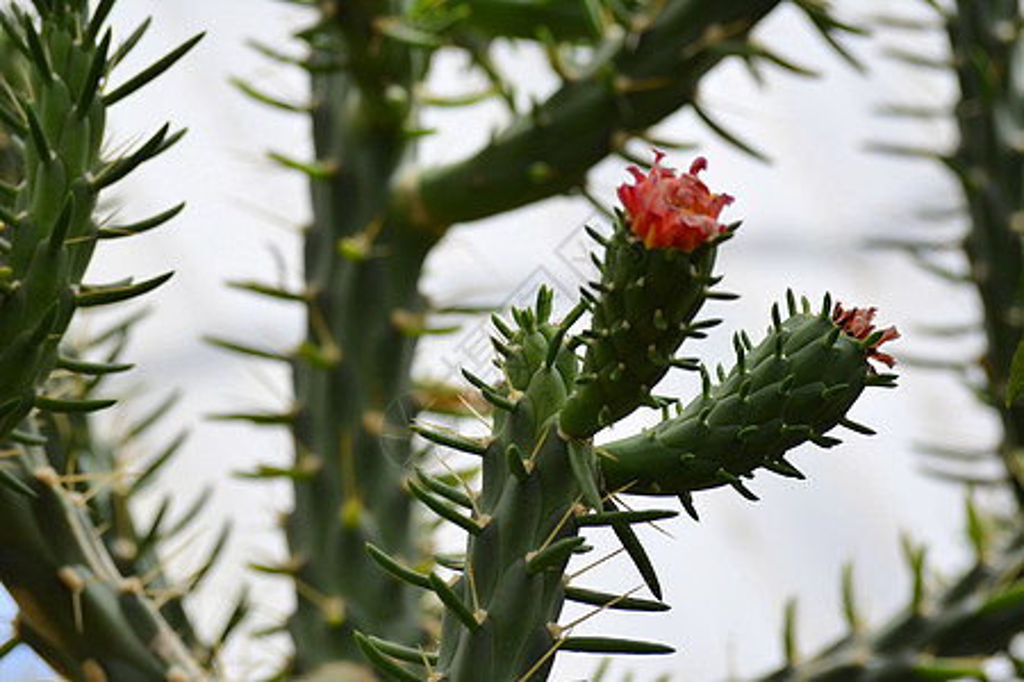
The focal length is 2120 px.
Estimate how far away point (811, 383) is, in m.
0.61
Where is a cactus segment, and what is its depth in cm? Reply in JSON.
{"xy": [749, 414], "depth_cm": 61.7}
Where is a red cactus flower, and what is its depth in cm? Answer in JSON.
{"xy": [672, 208], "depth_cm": 58.3}
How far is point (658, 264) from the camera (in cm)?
59.2
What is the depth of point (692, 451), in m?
0.62
